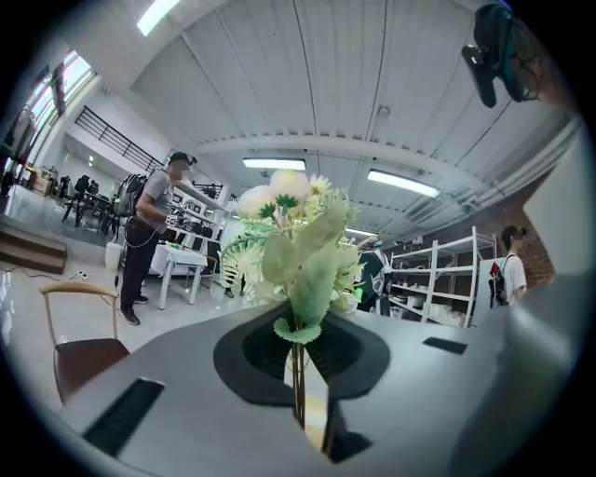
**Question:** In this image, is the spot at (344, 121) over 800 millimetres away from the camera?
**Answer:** Yes

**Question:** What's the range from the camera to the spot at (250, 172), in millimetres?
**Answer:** 3226 millimetres

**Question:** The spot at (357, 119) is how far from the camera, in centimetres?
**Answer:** 139.2 centimetres

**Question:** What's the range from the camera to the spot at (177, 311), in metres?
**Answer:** 1.318 metres

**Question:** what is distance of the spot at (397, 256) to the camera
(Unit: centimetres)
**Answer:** 365.2 centimetres

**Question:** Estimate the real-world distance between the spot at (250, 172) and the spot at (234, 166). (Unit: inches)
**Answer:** 16.5 inches

